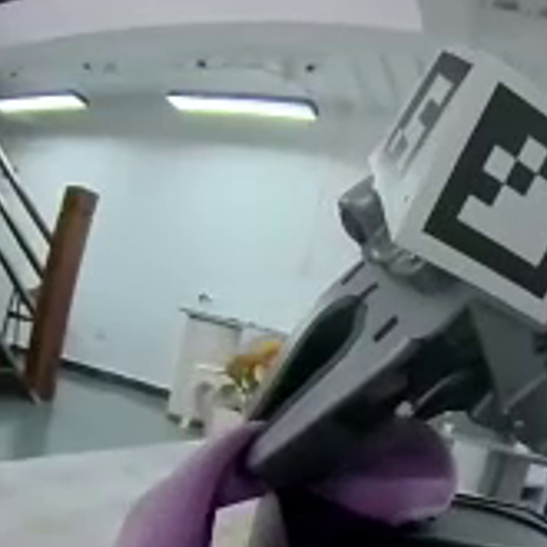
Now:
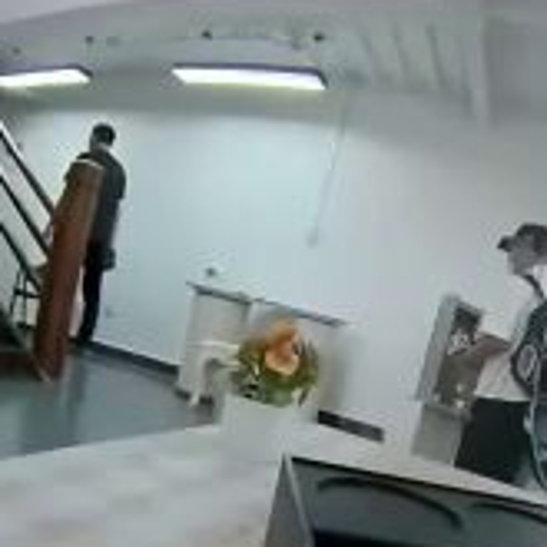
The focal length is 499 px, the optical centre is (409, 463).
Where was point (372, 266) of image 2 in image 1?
hidden
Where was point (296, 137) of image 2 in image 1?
[287, 166]
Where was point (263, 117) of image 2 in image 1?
[255, 146]
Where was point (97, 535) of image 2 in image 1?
[90, 530]
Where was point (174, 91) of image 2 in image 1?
[168, 118]
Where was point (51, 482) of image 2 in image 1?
[46, 483]
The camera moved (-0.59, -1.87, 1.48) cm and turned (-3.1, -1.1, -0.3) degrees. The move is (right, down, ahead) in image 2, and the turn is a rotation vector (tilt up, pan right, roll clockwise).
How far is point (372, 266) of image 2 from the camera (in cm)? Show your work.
Match in image 1: hidden, so can't triangulate
Estimated depth ~ 342.3 cm
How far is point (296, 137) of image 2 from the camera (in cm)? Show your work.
Match in image 1: (287, 166)
Lens distortion: too large to triangulate
Estimated depth ~ 333.0 cm
